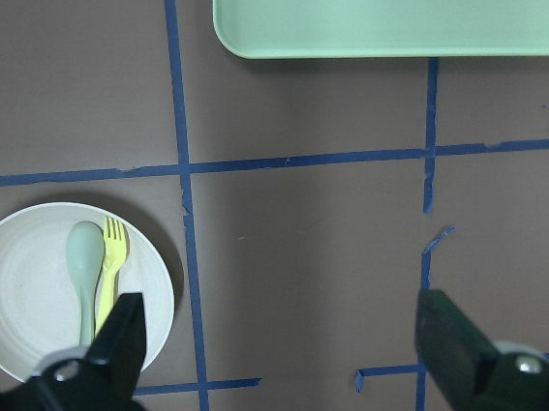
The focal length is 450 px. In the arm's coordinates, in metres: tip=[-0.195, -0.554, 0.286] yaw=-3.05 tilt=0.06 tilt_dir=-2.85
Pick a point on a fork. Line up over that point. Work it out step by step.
Fork: pixel (115, 234)
Where the gripper would land: (247, 177)
Offset right in the image ≈ -0.128 m
Offset up in the image ≈ -0.050 m
Image right, in the arm's axes = (cos(yaw), sin(yaw)) = (cos(-3.05), sin(-3.05)) = (-0.996, -0.091)
Image up, in the arm's axes = (-sin(yaw), cos(yaw)) = (0.091, -0.996)
Move = offset right × image right + offset up × image up = -0.128 × (-0.996, -0.091) + (-0.050) × (0.091, -0.996) = (0.123, 0.061) m
Goal = tip + move = (-0.195, -0.554) + (0.123, 0.061) = (-0.072, -0.493) m
Distance to move = √(0.123² + 0.061²) = 0.137 m
Already lined up (within 0.02 m)? 0.137 ≥ 0.02, so no
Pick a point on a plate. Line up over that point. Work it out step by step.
Plate: pixel (20, 301)
Where the gripper would land: (247, 177)
Offset right in the image ≈ -0.231 m
Offset up in the image ≈ -0.121 m
Image right, in the arm's axes = (cos(yaw), sin(yaw)) = (cos(-3.05), sin(-3.05)) = (-0.996, -0.091)
Image up, in the arm's axes = (-sin(yaw), cos(yaw)) = (0.091, -0.996)
Move = offset right × image right + offset up × image up = -0.231 × (-0.996, -0.091) + (-0.121) × (0.091, -0.996) = (0.219, 0.142) m
Goal = tip + move = (-0.195, -0.554) + (0.219, 0.142) = (0.024, -0.412) m
Distance to move = √(0.219² + 0.142²) = 0.261 m
Already lined up (within 0.02 m)? 0.261 ≥ 0.02, so no
